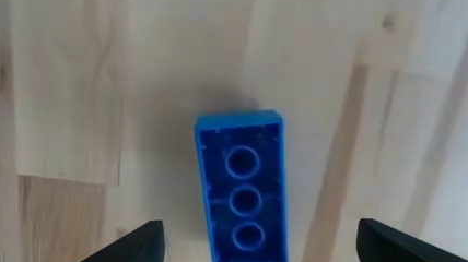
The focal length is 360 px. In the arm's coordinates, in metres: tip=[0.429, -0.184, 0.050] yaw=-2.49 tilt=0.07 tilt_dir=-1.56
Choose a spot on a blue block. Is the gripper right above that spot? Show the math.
Blue block: pixel (237, 138)
Where the gripper would land: (253, 196)
Gap right in the image: about -0.007 m
Gap up in the image: about 0.024 m
Image right, in the arm's axes = (cos(yaw), sin(yaw)) = (cos(-2.49), sin(-2.49)) = (-0.795, -0.606)
Image up, in the arm's axes = (-sin(yaw), cos(yaw)) = (0.606, -0.795)
Move = gap right * image right + gap up * image up = -0.007 * (-0.795, -0.606) + 0.024 * (0.606, -0.795) = (0.020, -0.015) m
New position = tip + move = (0.429, -0.184) + (0.020, -0.015) = (0.449, -0.199) m
Length of the move = sqrt(0.020^2 + (-0.015)^2) = 0.025 m
Lined up (within 0.02 m)? 0.025 >= 0.02, so no
